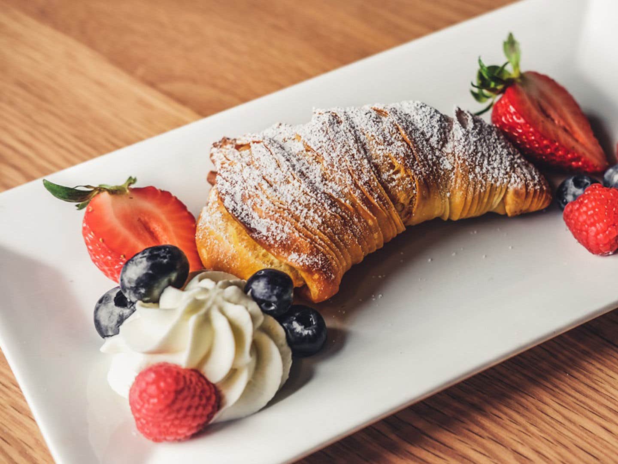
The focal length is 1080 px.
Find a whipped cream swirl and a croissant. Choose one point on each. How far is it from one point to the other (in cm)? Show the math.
Whipped cream swirl: at (206, 342), depth ~ 25.7 cm
Croissant: at (354, 188), depth ~ 28.7 cm
Gap in the image plane ~ 5.1 cm
Depth gap = 28.7 - 25.7 = 3.0 cm
Distance = sqrt(gap in the image plane**2 + depth gap**2) = sqrt(5.1**2 + 3.0**2) = 5.9 cm
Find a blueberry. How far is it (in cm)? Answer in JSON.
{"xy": [153, 273], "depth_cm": 26.2}
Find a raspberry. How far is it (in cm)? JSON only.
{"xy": [172, 402], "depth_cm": 24.6}
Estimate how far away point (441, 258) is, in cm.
30.5
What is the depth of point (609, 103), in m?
0.349
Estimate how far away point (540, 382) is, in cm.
28.2
